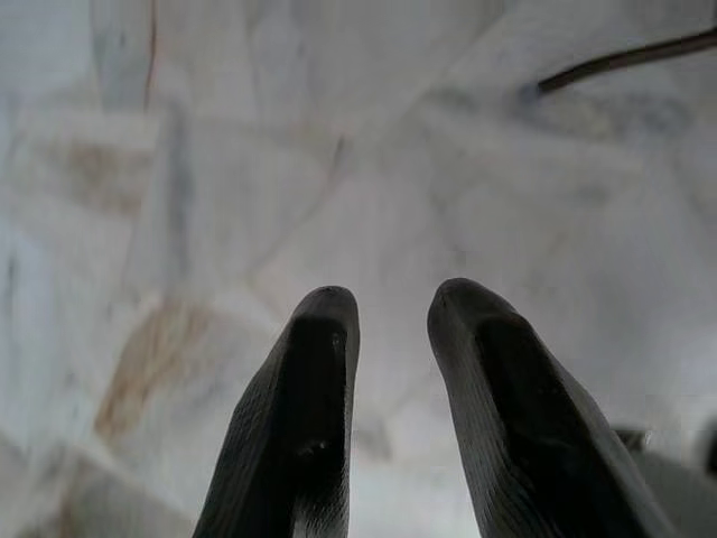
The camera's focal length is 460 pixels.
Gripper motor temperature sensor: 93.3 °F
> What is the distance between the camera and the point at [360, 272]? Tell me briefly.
The depth is 72.2 cm.
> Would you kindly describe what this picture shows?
Two dark gripper fingers reach in from the bottom over a pale, marbled surface with grey and brownish patches, and a thin dark object comes in from the upper right.
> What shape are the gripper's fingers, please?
They are long and tapered, with rounded tips.
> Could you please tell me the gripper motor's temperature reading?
The gripper motor's temperature reading is 93.3 °F.
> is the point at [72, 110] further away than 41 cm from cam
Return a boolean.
True
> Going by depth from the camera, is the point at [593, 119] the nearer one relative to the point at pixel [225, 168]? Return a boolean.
True
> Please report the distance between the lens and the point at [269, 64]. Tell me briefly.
About 83.4 cm.
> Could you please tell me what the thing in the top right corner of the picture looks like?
It looks like a thin, dark, cable-like object, though I can't be sure exactly what it is.
